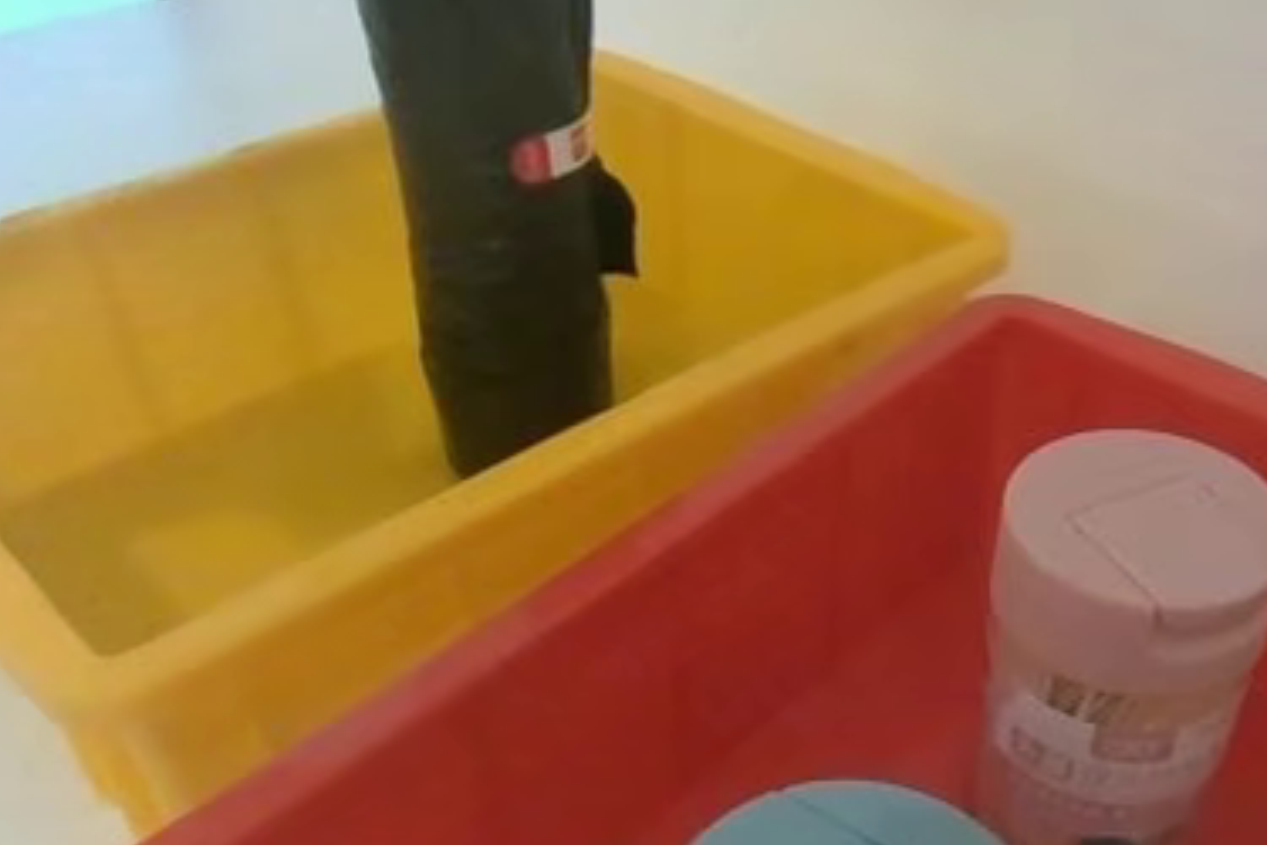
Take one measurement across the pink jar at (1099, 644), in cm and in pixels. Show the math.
Physical size ≈ 4.6 cm
Edge pixels: (987, 639), (1261, 653)
Apparent size = √((1261 - 987)² + (653 - 639)²) = 274 px
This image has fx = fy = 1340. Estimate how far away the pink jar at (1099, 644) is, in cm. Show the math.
Distance = focal length × physical size / apparent size = 1340 × 4.6 / 274 = 22.5 cm
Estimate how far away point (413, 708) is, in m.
0.213
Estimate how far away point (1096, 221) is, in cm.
39.7
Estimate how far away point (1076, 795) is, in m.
0.245
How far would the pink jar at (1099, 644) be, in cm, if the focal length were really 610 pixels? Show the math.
Distance = focal length × physical size / apparent size = 610 × 4.6 / 274 = 10.2 cm
